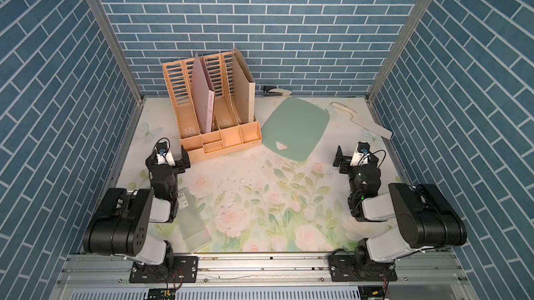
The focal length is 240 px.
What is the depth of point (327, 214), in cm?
86.7
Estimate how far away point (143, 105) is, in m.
1.216
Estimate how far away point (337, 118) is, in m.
1.158
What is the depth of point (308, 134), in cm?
110.2
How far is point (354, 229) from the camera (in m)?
0.837
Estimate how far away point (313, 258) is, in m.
0.785
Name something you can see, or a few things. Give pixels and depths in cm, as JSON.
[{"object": "beige folder", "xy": [244, 97], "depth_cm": 97.4}, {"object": "pink folder", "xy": [204, 107], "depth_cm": 92.1}, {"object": "black white stapler", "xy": [268, 90], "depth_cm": 122.3}]
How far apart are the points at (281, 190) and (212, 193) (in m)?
0.261
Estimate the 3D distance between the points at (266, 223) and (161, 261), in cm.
36.0
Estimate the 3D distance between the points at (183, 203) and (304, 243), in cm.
43.3
